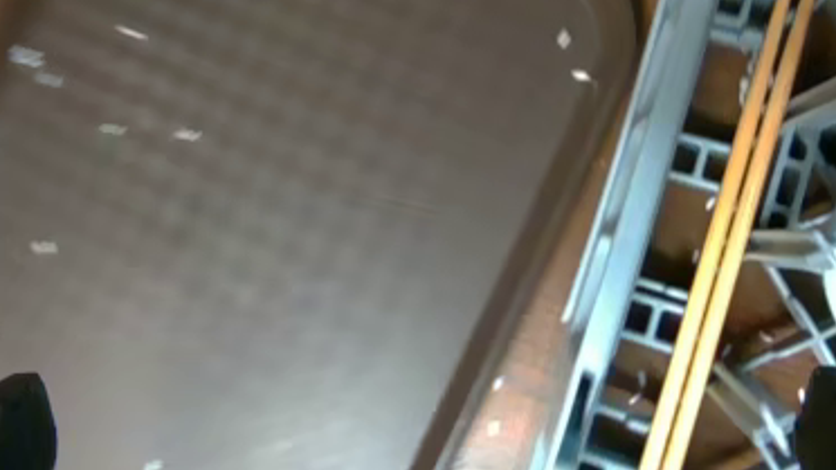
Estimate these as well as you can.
camera-to-chopstick seen at (733, 255) distance:
10.9 inches.
side shift to align with the chopstick seen at (733, 255):
Right: 4.5 inches.
